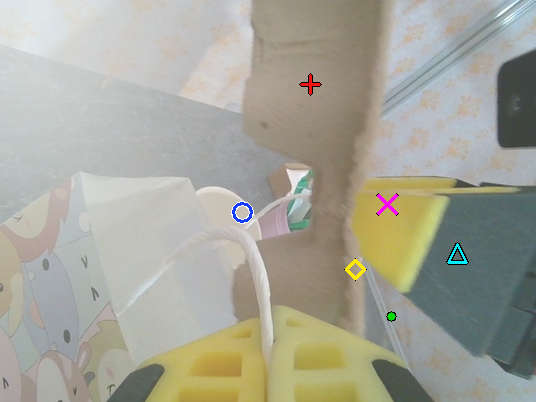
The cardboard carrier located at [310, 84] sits 0.10 meters from the camera.
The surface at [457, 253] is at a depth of 0.10 meters.
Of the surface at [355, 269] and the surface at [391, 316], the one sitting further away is the surface at [391, 316].
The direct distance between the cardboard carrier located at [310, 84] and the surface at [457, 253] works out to 0.07 meters.
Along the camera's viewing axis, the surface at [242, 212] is 0.35 meters out.
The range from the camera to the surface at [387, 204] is 0.11 meters.
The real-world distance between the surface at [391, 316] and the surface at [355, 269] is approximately 0.81 meters.
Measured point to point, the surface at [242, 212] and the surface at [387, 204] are 0.25 meters apart.
